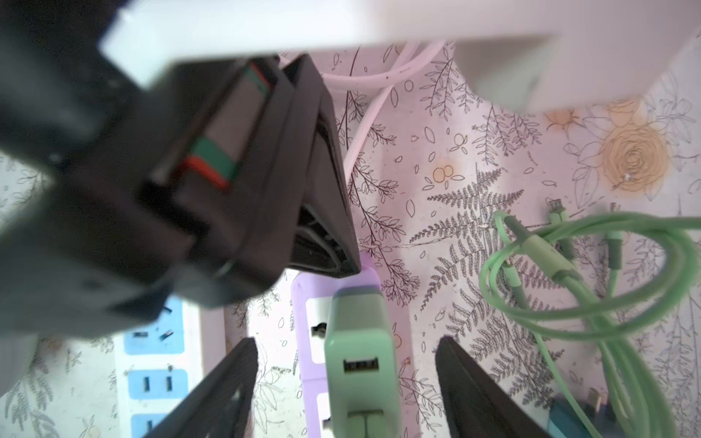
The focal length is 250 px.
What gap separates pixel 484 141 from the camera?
0.157 meters

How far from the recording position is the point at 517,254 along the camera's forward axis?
16.1 centimetres

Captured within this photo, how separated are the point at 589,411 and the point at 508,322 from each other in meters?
0.069

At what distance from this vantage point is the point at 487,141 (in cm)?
15.7

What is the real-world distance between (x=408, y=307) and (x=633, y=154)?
17.1 cm

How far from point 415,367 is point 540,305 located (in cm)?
9.2

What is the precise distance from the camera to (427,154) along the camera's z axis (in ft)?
0.519

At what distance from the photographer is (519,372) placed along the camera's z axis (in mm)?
165

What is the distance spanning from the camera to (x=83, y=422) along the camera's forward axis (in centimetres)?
16.9

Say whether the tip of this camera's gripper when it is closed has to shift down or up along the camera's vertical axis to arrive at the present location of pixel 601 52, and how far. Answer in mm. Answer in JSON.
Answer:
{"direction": "up", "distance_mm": 74}

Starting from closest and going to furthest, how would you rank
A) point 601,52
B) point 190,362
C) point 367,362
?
point 601,52 → point 367,362 → point 190,362

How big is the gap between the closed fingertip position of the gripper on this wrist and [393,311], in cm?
7.7

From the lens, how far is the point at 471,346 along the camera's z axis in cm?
16.4

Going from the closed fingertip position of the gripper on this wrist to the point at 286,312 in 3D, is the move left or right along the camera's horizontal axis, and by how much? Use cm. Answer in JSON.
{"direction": "left", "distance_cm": 3.9}

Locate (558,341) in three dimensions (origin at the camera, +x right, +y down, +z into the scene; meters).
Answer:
(0.142, 0.080, 0.164)

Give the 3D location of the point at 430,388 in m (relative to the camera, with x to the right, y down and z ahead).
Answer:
(0.057, 0.111, 0.166)

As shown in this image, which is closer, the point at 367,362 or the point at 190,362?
the point at 367,362

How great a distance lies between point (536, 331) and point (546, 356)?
29mm

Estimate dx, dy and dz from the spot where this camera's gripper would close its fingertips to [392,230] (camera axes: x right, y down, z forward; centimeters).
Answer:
(3.1, -4.0, 6.6)

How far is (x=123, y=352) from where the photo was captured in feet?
0.448

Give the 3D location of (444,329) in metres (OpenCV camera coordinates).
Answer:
(0.066, 0.072, 0.164)

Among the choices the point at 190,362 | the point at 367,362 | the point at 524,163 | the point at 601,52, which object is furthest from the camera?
the point at 524,163

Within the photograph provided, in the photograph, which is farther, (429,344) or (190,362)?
(429,344)

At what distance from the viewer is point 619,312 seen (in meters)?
0.162

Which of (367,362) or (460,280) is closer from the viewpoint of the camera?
(367,362)

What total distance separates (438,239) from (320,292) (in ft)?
0.273

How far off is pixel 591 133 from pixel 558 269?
0.373 feet
